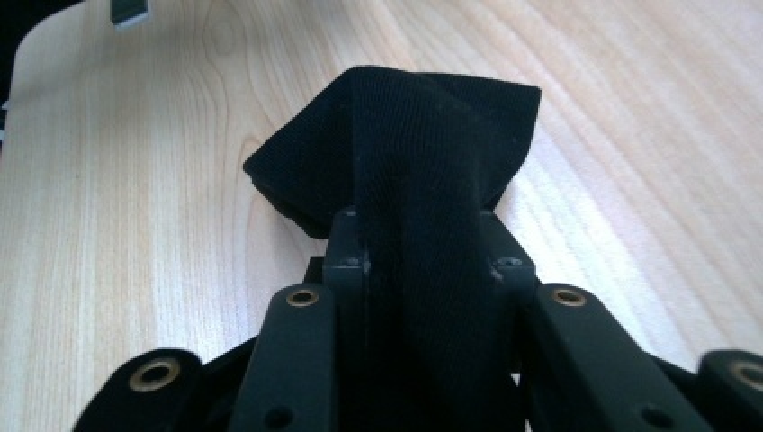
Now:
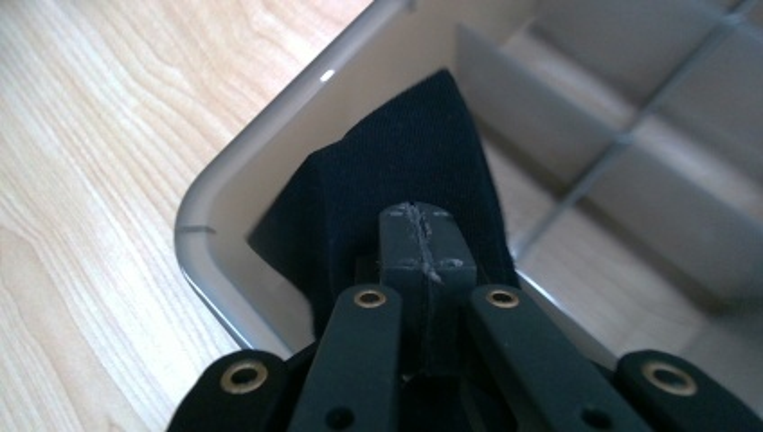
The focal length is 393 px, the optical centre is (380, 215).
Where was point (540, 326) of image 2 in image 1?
on the gripper
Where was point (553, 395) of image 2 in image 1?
on the gripper
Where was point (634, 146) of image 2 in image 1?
out of view
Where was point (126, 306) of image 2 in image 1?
out of view
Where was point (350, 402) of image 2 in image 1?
on the gripper
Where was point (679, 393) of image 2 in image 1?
on the gripper
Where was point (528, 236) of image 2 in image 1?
out of view
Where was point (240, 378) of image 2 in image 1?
on the gripper
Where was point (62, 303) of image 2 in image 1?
out of view
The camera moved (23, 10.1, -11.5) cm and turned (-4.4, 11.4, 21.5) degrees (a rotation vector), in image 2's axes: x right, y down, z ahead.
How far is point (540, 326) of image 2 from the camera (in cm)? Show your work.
In image 1: it moves with the camera, so can't triangulate
Depth by eye: about 6.3 cm
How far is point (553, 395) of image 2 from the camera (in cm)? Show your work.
In image 1: it moves with the camera, so can't triangulate
Depth by eye: about 5.0 cm
